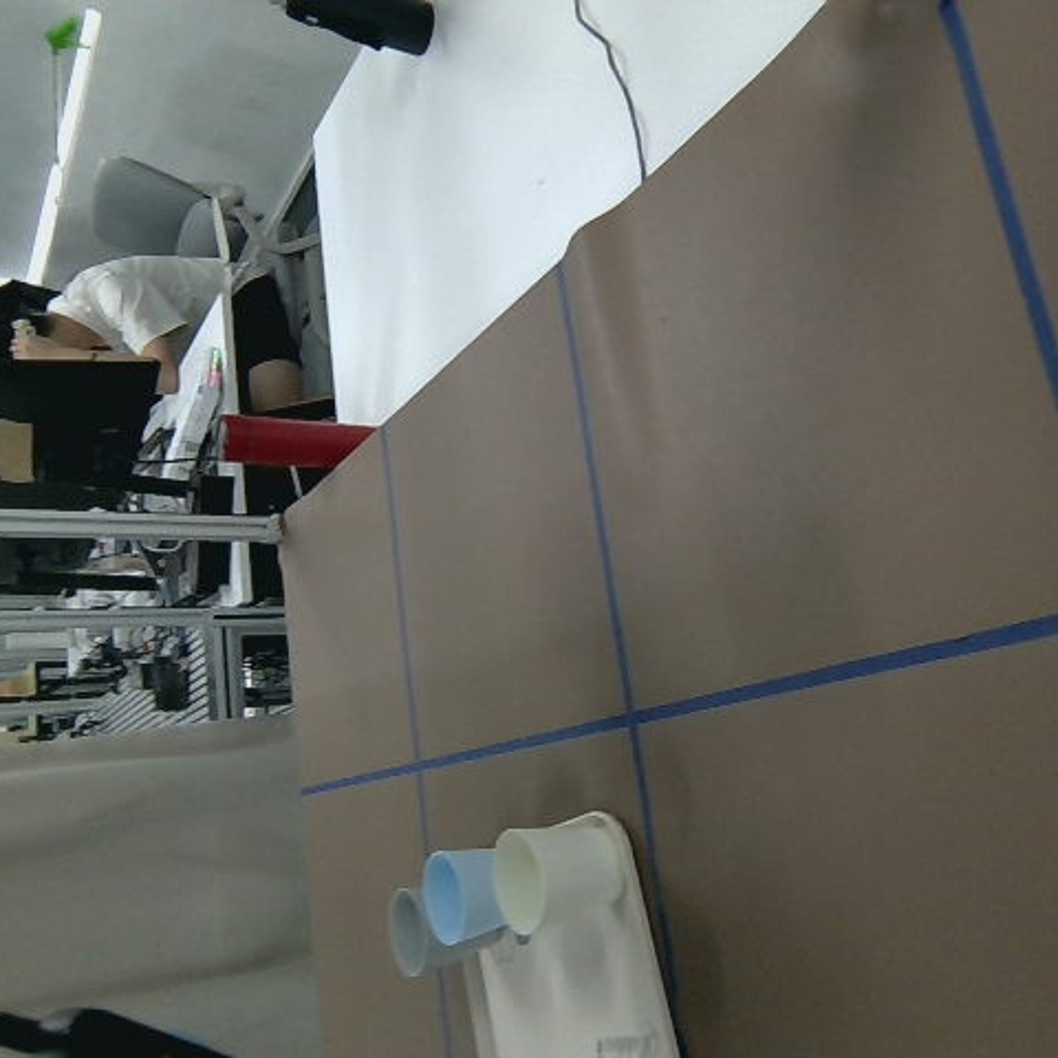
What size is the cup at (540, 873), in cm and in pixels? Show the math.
Actual size ≈ 10.0 cm
Edges: (496, 891), (615, 844)
Size in the image = √((615 - 496)² + (891 - 844)²) = 128 px
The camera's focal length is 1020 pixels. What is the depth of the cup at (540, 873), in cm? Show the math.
Depth = focal length × actual size / size in the image = 1020 × 10.0 / 128 = 79.7 cm
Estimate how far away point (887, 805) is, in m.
0.587
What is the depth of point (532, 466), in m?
0.923
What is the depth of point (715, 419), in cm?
71.7
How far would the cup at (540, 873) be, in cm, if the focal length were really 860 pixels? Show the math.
Depth = focal length × actual size / size in the image = 860 × 10.0 / 128 = 67.2 cm
